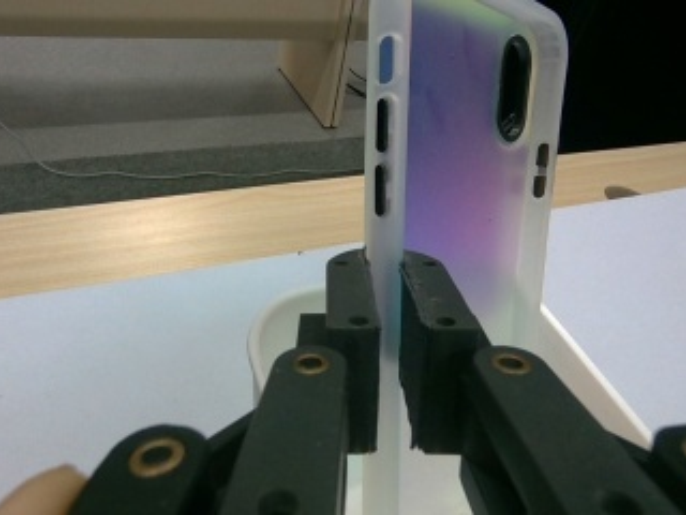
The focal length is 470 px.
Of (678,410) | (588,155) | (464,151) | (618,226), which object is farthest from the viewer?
(588,155)

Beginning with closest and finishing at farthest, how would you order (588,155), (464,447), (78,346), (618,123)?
1. (464,447)
2. (78,346)
3. (588,155)
4. (618,123)

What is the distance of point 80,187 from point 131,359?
4.124 feet

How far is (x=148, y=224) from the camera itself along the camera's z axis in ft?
1.041

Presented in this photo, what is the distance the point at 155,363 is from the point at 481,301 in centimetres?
15.5

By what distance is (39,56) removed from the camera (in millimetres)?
1726

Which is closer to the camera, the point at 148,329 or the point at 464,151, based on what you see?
the point at 464,151

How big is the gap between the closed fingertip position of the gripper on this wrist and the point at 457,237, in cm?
4.6

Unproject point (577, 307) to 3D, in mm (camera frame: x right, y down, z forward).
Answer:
(151, 33, 299)

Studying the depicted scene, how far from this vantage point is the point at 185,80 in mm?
1789

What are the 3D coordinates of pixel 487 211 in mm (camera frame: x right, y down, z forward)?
(46, -15, 148)

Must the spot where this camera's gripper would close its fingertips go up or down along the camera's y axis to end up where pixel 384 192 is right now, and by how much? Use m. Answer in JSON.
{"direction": "up", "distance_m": 0.022}

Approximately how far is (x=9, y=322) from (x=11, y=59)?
1949 millimetres

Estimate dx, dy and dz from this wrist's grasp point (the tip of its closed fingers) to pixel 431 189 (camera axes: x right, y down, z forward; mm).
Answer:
(18, -28, 27)

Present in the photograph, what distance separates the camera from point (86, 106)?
5.116 ft

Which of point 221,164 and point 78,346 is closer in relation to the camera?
point 78,346

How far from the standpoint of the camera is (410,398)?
8.6cm

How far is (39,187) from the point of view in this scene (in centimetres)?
125.8

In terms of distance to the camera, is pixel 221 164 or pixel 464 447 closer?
pixel 464 447

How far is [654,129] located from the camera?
3.473 ft

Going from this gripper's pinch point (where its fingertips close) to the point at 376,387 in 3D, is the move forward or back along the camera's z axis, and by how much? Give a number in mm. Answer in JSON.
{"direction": "back", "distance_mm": 31}

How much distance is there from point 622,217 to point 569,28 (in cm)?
102.9

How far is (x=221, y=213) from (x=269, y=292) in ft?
0.333

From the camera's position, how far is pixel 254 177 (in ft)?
4.745

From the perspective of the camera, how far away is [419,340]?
0.268 ft

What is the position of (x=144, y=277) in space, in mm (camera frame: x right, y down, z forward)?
(-111, 11, 259)

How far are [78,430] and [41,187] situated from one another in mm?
1307
